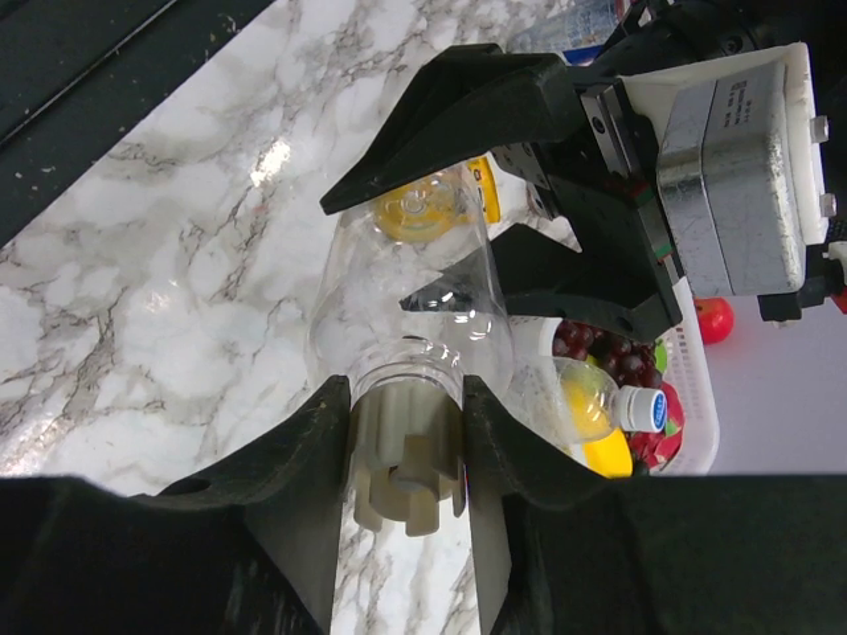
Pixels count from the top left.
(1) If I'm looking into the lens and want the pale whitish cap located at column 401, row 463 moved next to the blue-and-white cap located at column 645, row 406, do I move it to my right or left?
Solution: Left.
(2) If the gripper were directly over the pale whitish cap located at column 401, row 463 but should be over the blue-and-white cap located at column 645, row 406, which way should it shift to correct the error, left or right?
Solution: Right.
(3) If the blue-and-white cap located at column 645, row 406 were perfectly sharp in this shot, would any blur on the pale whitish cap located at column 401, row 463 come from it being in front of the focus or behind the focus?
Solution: In front of the focus.
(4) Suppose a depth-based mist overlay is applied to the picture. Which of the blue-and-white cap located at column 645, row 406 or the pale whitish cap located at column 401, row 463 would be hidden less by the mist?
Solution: The pale whitish cap.
